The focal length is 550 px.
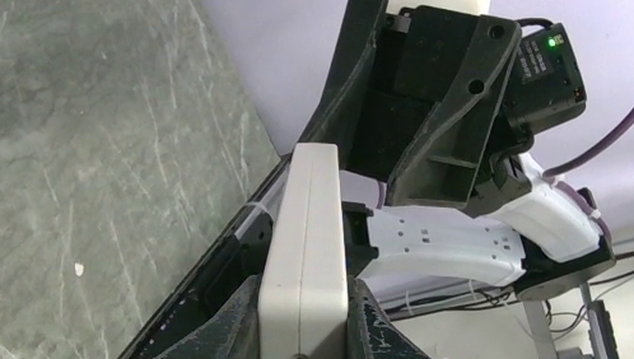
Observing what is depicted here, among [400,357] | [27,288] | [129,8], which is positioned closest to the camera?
[400,357]

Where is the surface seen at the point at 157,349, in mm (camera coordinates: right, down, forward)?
(-136, 145, 460)

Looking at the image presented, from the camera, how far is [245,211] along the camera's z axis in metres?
0.670

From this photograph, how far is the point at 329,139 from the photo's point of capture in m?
0.278

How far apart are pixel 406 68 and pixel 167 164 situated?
0.325m

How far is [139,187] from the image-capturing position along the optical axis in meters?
0.512

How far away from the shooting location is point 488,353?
3.642 feet

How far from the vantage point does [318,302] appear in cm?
11.1

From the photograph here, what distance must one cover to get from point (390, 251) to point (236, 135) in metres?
0.272

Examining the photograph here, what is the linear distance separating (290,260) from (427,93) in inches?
7.86

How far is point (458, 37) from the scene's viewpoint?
0.300 metres

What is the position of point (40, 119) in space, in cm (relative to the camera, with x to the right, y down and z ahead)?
(-21.4, -4.6, 43.4)

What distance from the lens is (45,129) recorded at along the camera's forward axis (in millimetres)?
436

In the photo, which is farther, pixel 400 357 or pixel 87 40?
pixel 87 40

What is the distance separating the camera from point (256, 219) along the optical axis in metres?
0.686

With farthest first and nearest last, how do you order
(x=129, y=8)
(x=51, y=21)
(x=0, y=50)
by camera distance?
(x=129, y=8) > (x=51, y=21) > (x=0, y=50)

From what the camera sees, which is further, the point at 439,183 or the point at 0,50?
the point at 0,50

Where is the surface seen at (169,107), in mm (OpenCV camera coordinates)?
(-157, -76, 600)

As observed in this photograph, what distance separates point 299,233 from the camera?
14.7cm

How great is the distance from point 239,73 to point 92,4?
0.284 metres

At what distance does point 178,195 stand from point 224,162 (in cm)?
11.7

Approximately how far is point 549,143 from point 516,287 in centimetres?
28.0

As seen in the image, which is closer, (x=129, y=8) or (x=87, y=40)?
(x=87, y=40)
